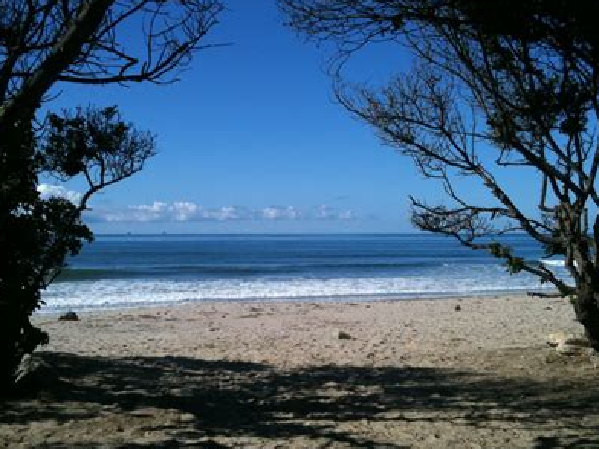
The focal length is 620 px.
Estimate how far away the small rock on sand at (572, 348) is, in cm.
837.1
